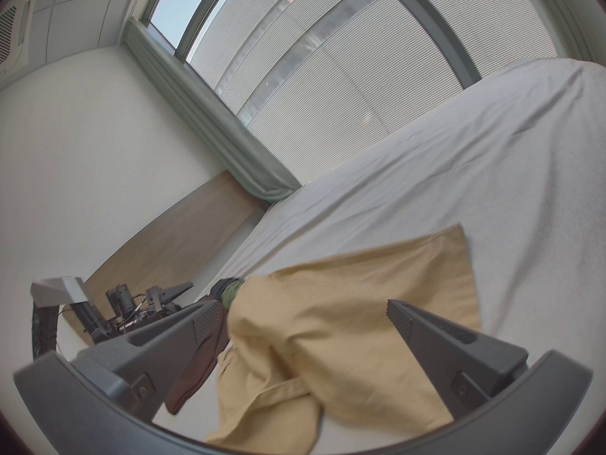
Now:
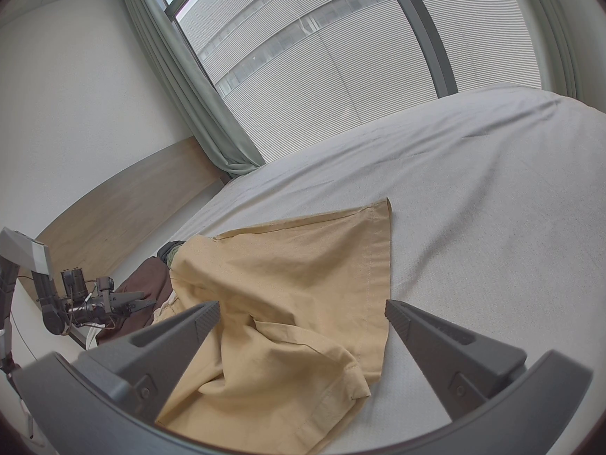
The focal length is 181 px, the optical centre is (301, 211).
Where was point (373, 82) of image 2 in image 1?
[395, 85]
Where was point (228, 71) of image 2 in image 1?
[245, 101]
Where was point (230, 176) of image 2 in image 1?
[268, 203]
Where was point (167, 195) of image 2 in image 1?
[210, 231]
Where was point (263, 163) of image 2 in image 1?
[299, 186]
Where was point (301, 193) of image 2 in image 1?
[354, 219]
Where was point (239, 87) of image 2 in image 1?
[258, 114]
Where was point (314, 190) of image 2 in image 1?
[368, 215]
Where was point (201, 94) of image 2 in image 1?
[227, 128]
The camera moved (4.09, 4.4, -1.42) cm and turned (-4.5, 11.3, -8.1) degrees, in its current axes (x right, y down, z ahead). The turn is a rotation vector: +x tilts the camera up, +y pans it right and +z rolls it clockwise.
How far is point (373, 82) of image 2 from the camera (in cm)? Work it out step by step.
In image 1: (395, 85)
Lens distortion: too large to triangulate
Depth ≈ 88.6 cm
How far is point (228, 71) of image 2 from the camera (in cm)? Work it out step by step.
In image 1: (245, 101)
Lens distortion: too large to triangulate
Depth ≈ 103.1 cm
